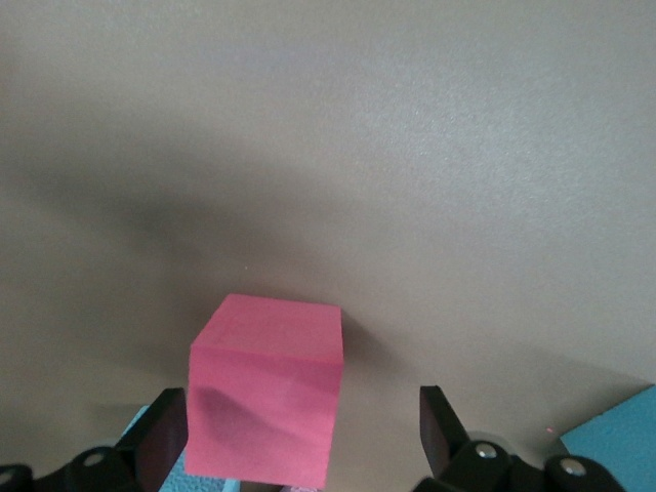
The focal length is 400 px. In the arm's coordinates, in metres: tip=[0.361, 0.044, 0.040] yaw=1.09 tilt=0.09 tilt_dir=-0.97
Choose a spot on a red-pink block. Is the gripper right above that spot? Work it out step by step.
Red-pink block: at (268, 356)
Where the gripper would land: (304, 392)
Gap right in the image ≈ -0.012 m
Gap up in the image ≈ 0.022 m
Image right, in the arm's axes = (cos(yaw), sin(yaw)) = (cos(1.09), sin(1.09)) = (0.462, 0.887)
Image up, in the arm's axes = (-sin(yaw), cos(yaw)) = (-0.887, 0.462)
Move = gap right × image right + gap up × image up = -0.012 × (0.462, 0.887) + 0.022 × (-0.887, 0.462) = (-0.025, 0.000) m
Goal = tip + move = (0.361, 0.044) + (-0.025, 0.000) = (0.336, 0.044) m
Distance to move = √((-0.025)² + 0.000²) = 0.025 m
Lined up (within 0.02 m)? 0.025 ≥ 0.02, so no
